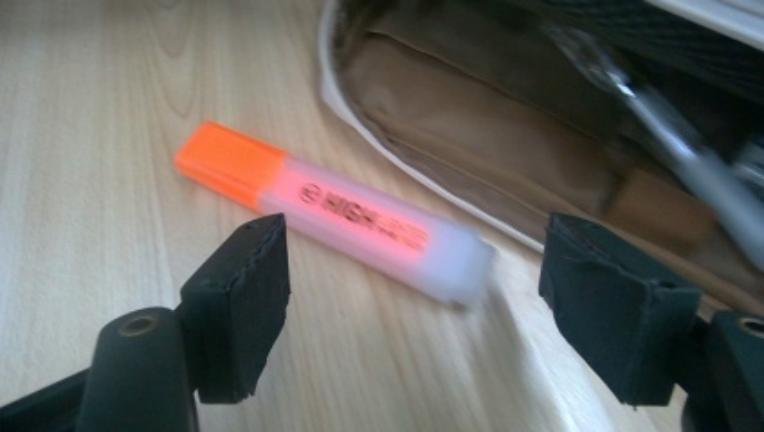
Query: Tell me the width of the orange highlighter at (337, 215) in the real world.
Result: 2 cm
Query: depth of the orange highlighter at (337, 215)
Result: 13 cm
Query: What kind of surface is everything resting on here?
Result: Everything is resting on a pale surface with a wood grain pattern.
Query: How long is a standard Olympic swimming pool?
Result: A standard Olympic swimming pool is 50 metres long.
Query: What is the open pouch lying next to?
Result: An orange highlighter
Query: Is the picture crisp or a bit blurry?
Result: A bit blurry
